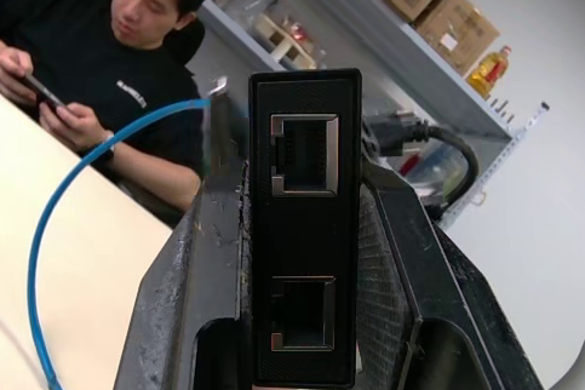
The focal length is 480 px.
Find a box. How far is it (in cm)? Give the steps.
Pixel: (303, 222)
Opposite edges: (306, 73), (306, 388)
Apparent size = 388 - 73 = 315 px
Real size: about 5.8 cm
Distance from the camera = focal length * real size / apparent size = 480 * 5.8 / 315 = 8.8 cm
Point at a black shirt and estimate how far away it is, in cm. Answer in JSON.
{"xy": [92, 63], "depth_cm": 98.3}
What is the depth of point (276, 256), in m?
0.087
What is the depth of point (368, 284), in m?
0.078
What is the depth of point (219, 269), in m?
0.064
